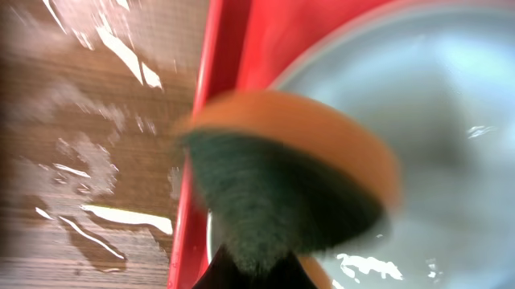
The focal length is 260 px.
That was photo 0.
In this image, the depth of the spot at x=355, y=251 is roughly 13.0cm.
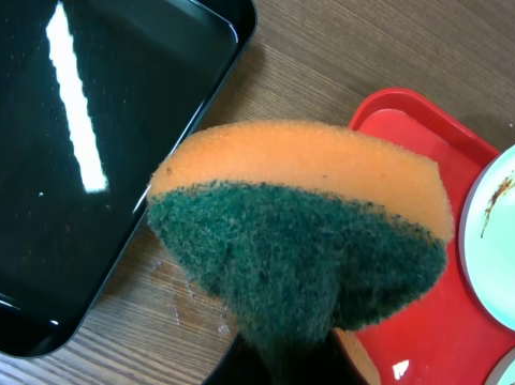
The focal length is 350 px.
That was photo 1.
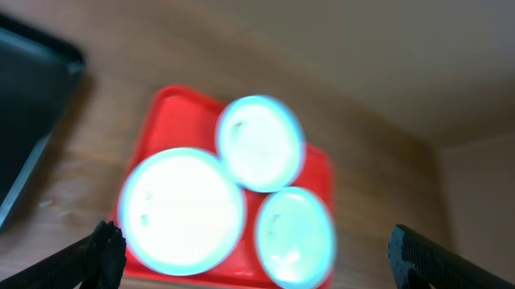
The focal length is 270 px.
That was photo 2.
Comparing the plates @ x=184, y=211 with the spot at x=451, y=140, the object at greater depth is the spot at x=451, y=140.
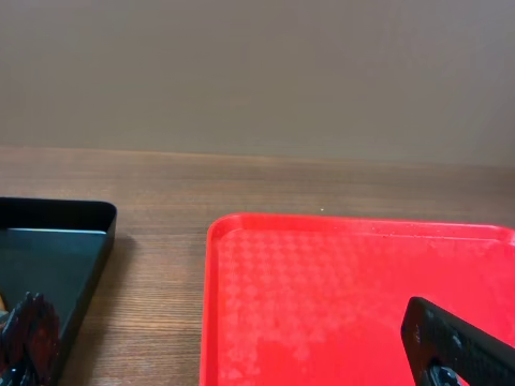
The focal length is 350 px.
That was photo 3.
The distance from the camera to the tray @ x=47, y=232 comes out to 37.0cm.
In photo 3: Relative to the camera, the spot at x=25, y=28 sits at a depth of 48.5cm.
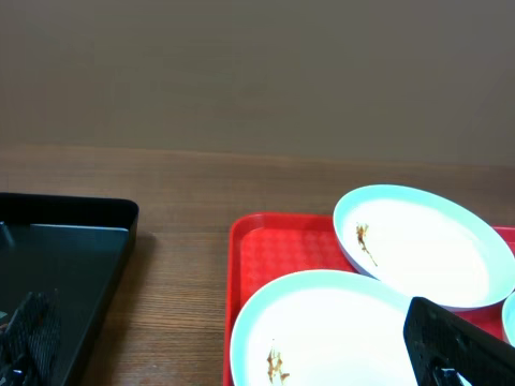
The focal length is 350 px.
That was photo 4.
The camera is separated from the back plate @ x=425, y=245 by 41.4cm.
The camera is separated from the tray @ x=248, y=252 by 38.0cm.
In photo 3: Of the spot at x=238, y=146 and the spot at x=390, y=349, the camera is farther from the spot at x=238, y=146.
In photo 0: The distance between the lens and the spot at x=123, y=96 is 11.1cm.
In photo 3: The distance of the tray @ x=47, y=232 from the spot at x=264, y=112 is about 37.6cm.
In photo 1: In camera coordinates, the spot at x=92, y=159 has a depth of 25.5cm.
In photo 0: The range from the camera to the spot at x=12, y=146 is 11.3cm.
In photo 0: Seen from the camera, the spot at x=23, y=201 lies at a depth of 12.0cm.
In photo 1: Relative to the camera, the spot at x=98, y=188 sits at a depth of 25.4cm.
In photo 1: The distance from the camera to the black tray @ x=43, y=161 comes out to 25.0cm.
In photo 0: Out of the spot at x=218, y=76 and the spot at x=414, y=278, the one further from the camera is the spot at x=414, y=278.
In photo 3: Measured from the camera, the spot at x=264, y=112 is 59.2cm away.
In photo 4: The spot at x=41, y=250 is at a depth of 34.6cm.
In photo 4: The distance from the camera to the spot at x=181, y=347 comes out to 27.3cm.
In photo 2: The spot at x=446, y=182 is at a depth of 93.5cm.
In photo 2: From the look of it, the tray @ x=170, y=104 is 44.5cm from the camera.
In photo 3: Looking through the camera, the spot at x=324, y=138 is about 62.8cm away.
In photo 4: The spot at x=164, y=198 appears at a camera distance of 46.6cm.
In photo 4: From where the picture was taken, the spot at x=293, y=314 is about 30.5cm away.
